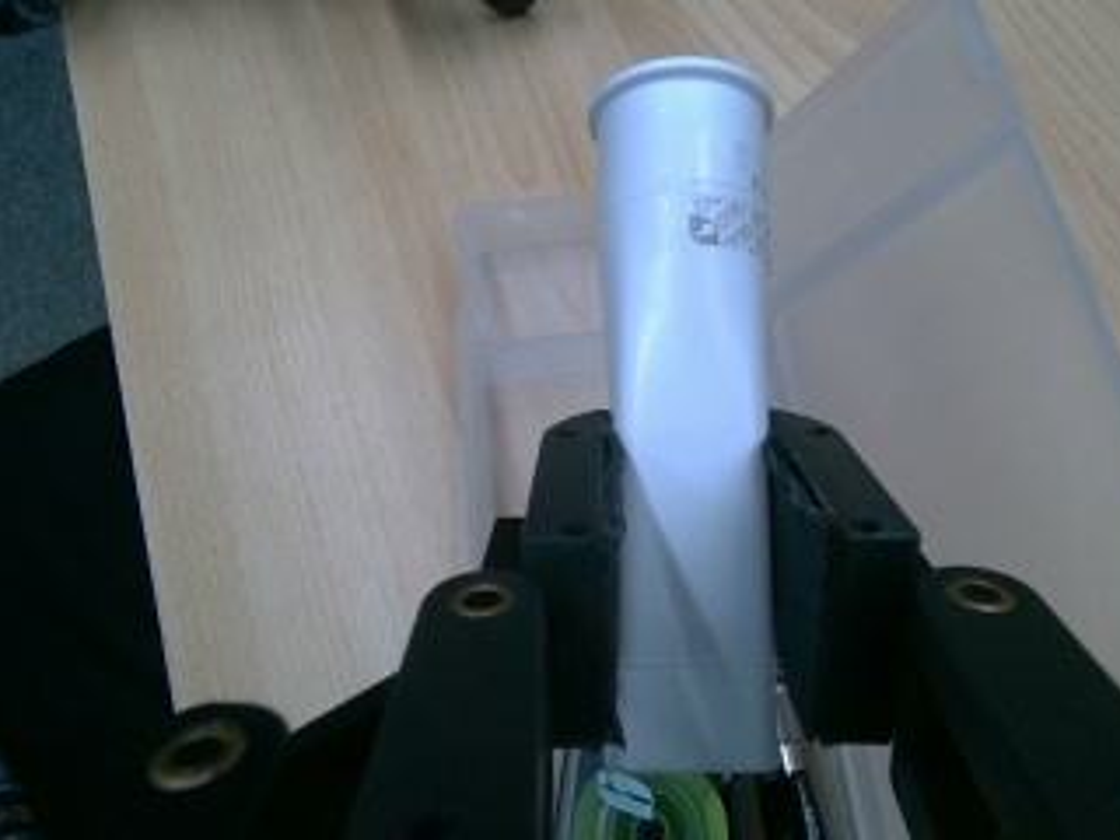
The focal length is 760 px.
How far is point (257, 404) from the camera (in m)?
0.202
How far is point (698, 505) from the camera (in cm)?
9.2
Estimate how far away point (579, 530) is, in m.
0.076
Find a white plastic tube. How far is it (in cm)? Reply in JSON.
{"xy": [687, 334], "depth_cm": 9.5}
